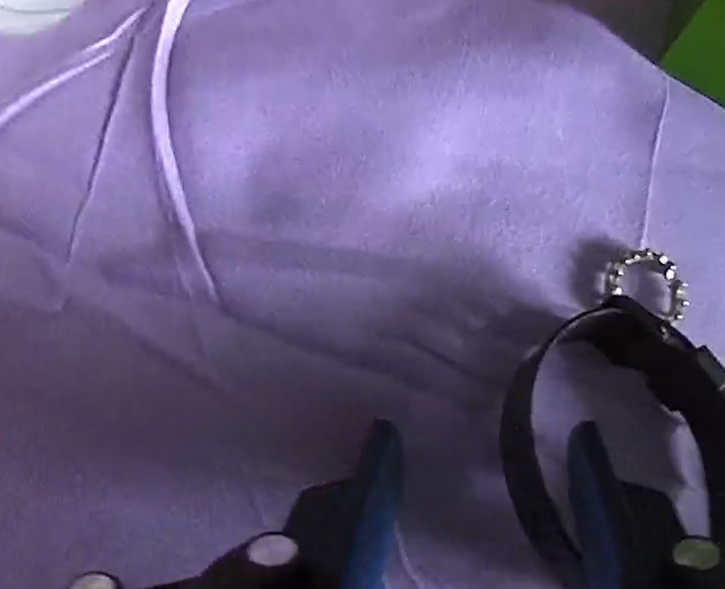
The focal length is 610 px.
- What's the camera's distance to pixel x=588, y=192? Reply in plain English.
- Pixel x=588, y=192 sits 0.150 m from the camera.
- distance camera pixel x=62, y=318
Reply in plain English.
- From the lens, pixel x=62, y=318 is about 0.135 m away.
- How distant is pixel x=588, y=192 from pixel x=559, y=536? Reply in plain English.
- Pixel x=588, y=192 lies at a distance from pixel x=559, y=536 of about 0.087 m.
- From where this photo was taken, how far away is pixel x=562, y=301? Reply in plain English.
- The picture puts pixel x=562, y=301 at a depth of 0.141 m.
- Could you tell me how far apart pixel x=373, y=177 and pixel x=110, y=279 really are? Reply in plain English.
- The segment joining pixel x=373, y=177 and pixel x=110, y=279 has a length of 0.069 m.
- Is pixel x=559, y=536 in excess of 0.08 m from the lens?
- yes
